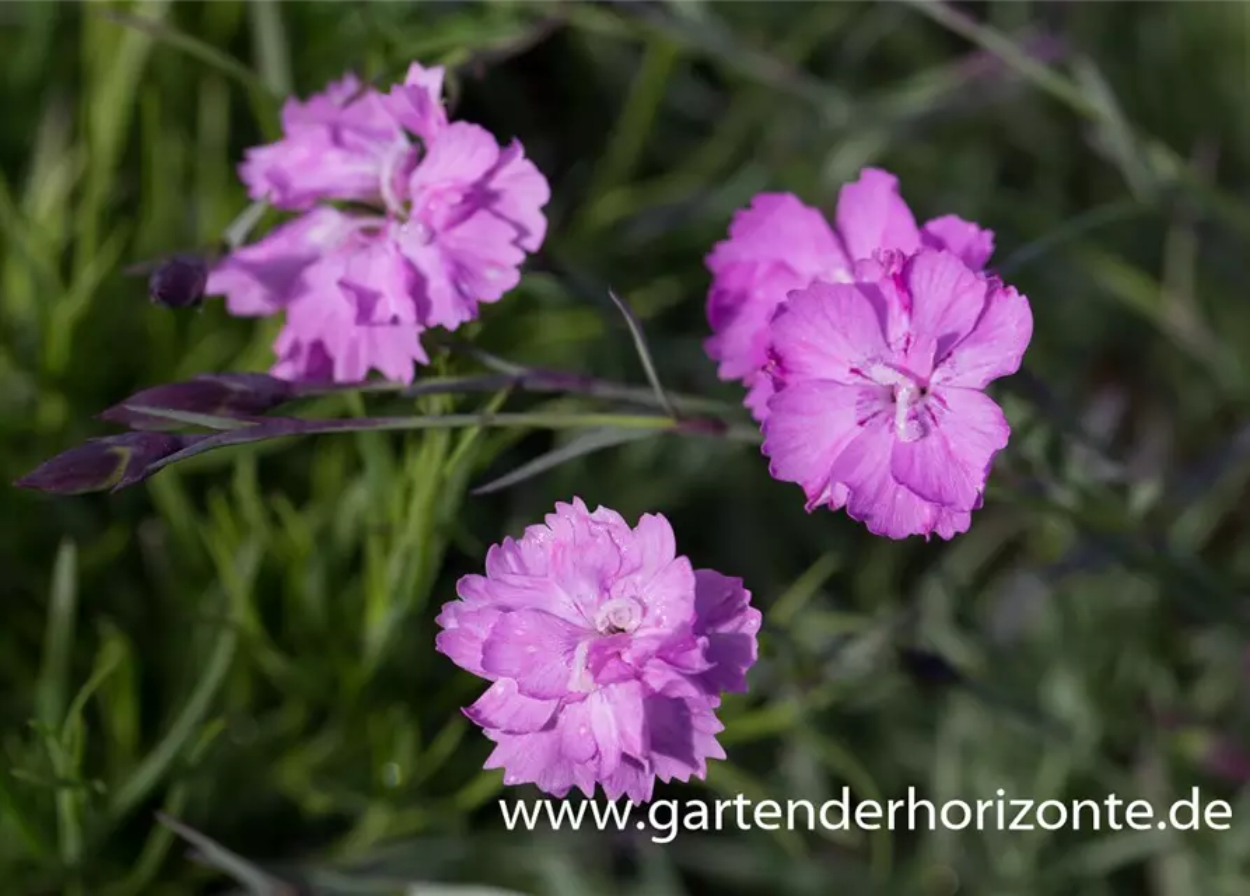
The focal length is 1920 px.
width check, the dianthus flower @ [389, 233] vs 8 cm: is it wider
True or false?
false

The pink ruffled petal @ [953, 450] — depth in cm? Answer in a sentence.
The pink ruffled petal @ [953, 450] is at a depth of 17.9 cm.

Could you estimate how far the dianthus flower @ [389, 233] is from the camera in cm? Answer in a sentence.
Measured from the camera, the dianthus flower @ [389, 233] is 20.2 cm away.

How long does the dark bud sheath @ [203, 399] measure from end to end in cm? Answer in a sentence.
From one end to the other, the dark bud sheath @ [203, 399] is roughly 2.0 cm.

